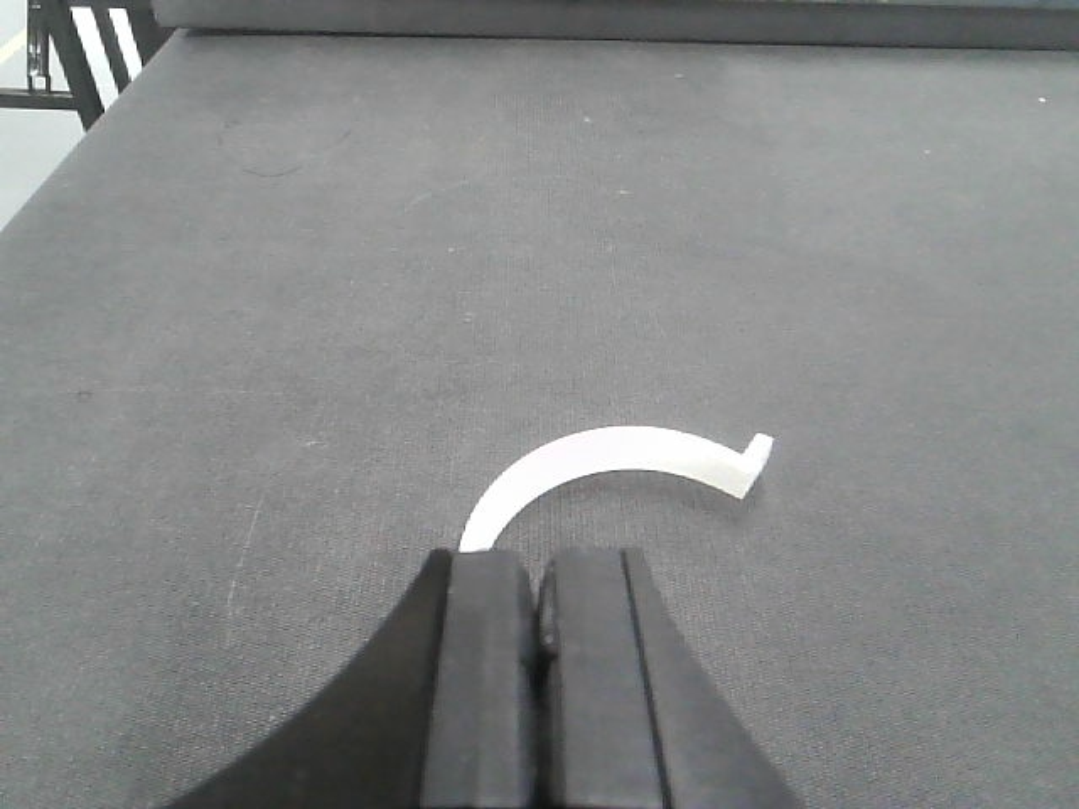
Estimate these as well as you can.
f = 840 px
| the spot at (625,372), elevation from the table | 0.0 centimeters |
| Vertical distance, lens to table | 30.9 centimeters |
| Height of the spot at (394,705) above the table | 23.5 centimeters |
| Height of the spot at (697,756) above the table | 23.7 centimeters |
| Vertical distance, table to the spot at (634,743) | 23.6 centimeters |
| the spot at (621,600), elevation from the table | 22.7 centimeters |
